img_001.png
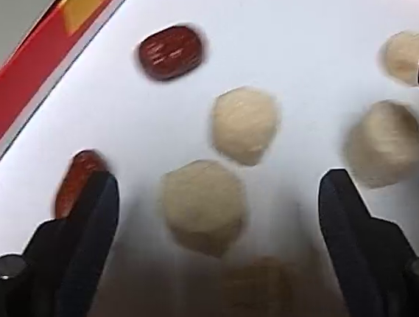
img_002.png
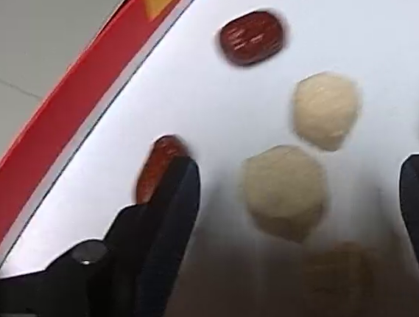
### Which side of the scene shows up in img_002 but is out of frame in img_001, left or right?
Left.

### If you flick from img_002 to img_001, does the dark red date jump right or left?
Left.

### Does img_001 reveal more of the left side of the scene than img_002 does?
No.

